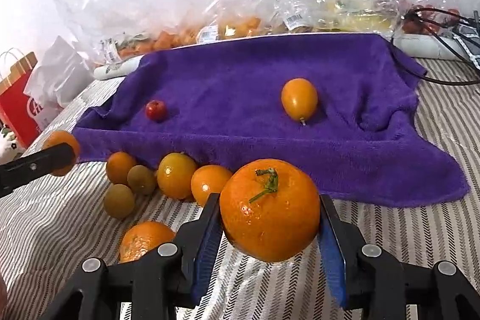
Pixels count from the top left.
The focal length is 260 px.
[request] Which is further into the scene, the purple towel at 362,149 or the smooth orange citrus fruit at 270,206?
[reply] the purple towel
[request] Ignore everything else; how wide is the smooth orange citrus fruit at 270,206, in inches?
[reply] 1.6 in
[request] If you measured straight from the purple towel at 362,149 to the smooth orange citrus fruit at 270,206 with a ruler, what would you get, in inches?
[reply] 3.1 in
